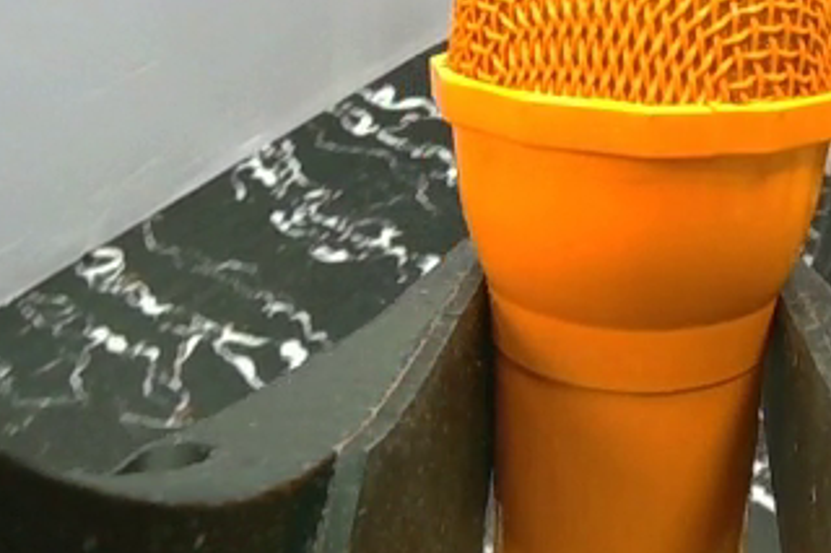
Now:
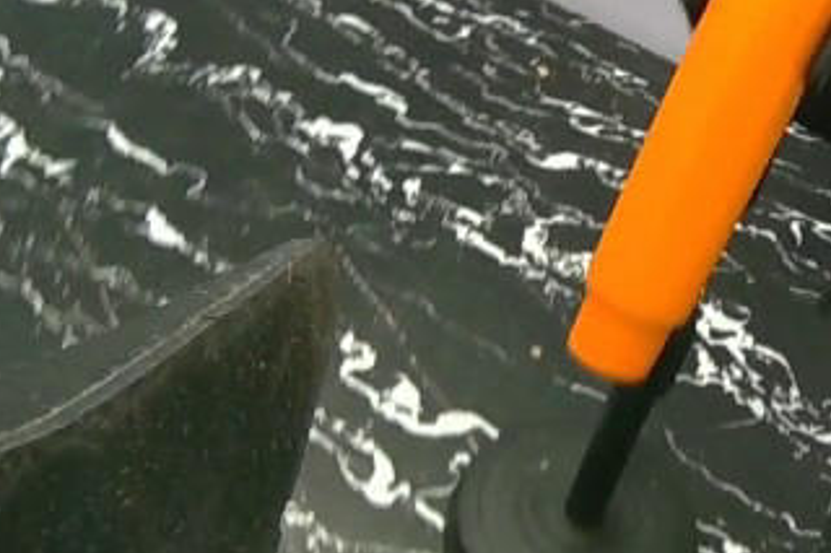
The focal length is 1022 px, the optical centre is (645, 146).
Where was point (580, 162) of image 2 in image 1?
out of view
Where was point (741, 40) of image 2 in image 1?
moved
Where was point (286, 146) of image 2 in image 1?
hidden
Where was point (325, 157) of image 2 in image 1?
hidden
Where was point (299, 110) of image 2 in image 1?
hidden
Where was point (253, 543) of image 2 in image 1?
on the gripper
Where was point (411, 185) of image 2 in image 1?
hidden
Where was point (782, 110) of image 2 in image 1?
moved
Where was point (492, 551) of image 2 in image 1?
out of view
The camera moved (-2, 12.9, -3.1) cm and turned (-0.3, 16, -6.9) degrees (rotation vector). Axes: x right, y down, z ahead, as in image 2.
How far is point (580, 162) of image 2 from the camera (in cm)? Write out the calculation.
In image 1: out of view, so can't triangulate
Estimated depth: about 65.9 cm
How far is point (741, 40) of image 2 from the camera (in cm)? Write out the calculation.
In image 1: it moved, so can't triangulate
Estimated depth: about 25.8 cm
